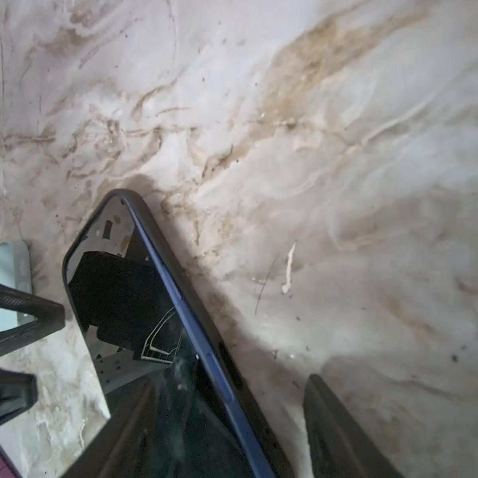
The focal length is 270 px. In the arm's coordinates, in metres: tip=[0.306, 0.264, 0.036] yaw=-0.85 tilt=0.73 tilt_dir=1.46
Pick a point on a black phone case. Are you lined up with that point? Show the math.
Black phone case: at (269, 442)
Spot straight below the gripper: (242, 377)
Gap right in the image ≈ 0.009 m
Gap up in the image ≈ -0.021 m
Image right, in the arm's axes = (cos(yaw), sin(yaw)) = (cos(-0.85), sin(-0.85)) = (0.660, -0.751)
Image up, in the arm's axes = (-sin(yaw), cos(yaw)) = (0.751, 0.660)
Move = gap right × image right + gap up × image up = 0.009 × (0.660, -0.751) + (-0.021) × (0.751, 0.660) = (-0.010, -0.021) m
Target = tip + move = (0.306, 0.264) + (-0.010, -0.021) = (0.296, 0.243) m
Length of the move = √((-0.010)² + (-0.021)²) = 0.023 m
Lined up (within 0.02 m)? 0.023 ≥ 0.02, so no
